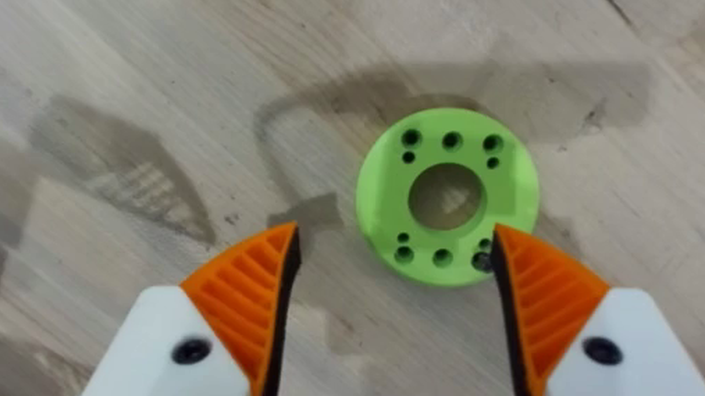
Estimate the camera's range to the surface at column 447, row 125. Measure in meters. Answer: Approx. 0.239 meters
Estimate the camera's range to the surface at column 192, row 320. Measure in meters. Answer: Approx. 0.128 meters
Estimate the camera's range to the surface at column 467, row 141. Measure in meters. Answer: Approx. 0.239 meters
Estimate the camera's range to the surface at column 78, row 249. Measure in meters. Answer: Approx. 0.286 meters
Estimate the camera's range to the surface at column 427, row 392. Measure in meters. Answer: Approx. 0.291 meters
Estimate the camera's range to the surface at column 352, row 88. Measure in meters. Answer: Approx. 0.257 meters
